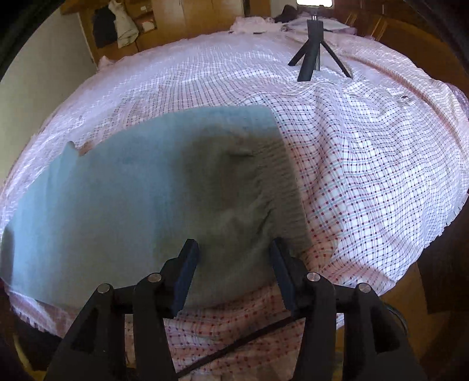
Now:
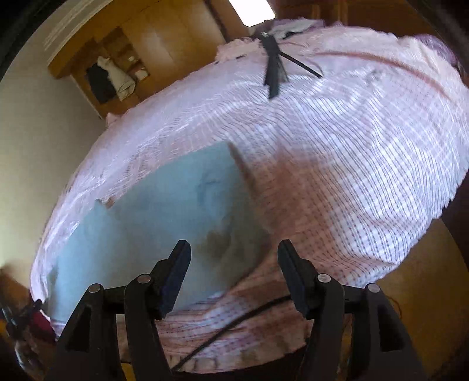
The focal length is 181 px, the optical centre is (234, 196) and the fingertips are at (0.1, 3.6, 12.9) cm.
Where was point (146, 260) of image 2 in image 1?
[125, 232]
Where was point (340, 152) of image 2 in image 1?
[371, 159]
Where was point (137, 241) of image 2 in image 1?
[113, 204]
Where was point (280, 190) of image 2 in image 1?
[315, 183]
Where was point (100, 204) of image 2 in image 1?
[72, 149]
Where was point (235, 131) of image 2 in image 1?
[268, 98]
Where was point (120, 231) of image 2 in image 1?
[92, 187]
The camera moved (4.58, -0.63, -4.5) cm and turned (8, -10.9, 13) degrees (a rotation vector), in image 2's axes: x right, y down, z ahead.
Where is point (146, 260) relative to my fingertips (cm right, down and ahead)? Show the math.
Same point in image 1: (125, 232)
Lens distortion: large, but it mostly cancels out here
With the camera's turn undone = (125, 232) rotated by (-8, 10.9, -13) degrees = (176, 274)
Disparity in x = 176 - 146 = 30 px
Pixels from centre = 176 - 234 = -58 px
Depth = (focal length * move right - pixels from centre * move ahead) / disparity = (181 * 4.58 - (-58) * (-4.5)) / 30 = (828.98 - 261) / 30 = 567.98 / 30 = 18.9 cm
Right of the camera ~ -10.6 cm
Down from the camera ~ 7.7 cm
Offset = (right, down, depth) - fingertips = (-10.6, 7.7, 18.9) - (0.1, 3.6, 12.9) = (-10.7, 4.1, 6.0) cm
Would closing now pinch that exact spot? no
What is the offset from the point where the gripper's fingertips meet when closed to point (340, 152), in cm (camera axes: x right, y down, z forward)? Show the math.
Same point in image 1: (371, 159)
Lens distortion: too large to triangulate
Estimated depth ~ 16.7 cm
Right of the camera ~ 11.5 cm
Down from the camera ~ -4.8 cm
Offset = (right, down, depth) - fingertips = (11.5, -4.8, 16.7) - (0.1, 3.6, 12.9) = (11.4, -8.4, 3.8) cm
Would closing now pinch that exact spot? no
